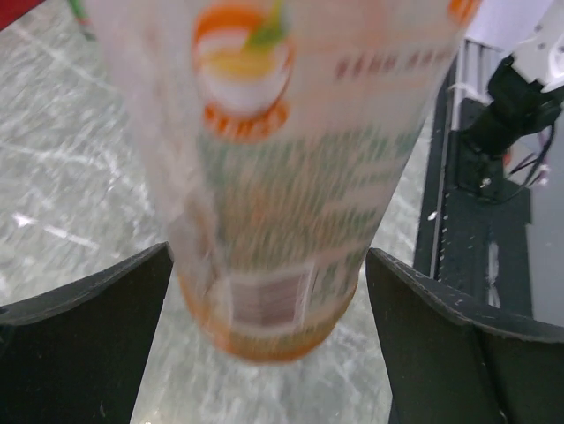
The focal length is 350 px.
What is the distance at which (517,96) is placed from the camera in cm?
41.9

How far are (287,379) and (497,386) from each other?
287 mm

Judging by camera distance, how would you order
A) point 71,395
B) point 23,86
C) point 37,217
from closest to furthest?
point 71,395 → point 37,217 → point 23,86

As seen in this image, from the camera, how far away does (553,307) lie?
1.339ft

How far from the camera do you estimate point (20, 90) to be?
1.462 ft

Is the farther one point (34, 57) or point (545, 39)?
point (34, 57)

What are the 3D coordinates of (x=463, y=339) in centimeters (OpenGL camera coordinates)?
(4.2, -2.9, -7.8)

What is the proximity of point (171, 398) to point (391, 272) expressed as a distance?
0.867 ft

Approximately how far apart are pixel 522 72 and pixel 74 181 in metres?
0.538

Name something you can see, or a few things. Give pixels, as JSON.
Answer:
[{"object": "bottle", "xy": [274, 177]}]

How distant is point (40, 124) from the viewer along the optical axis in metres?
0.424

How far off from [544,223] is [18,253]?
2.101 feet

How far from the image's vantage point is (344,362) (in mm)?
341

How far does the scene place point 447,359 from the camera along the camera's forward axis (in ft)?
0.281

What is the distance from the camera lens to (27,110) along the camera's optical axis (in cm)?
43.2

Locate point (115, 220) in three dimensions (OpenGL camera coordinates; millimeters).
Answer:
(-183, -9, -376)

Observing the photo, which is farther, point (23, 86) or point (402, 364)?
point (23, 86)

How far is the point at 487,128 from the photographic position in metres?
0.487
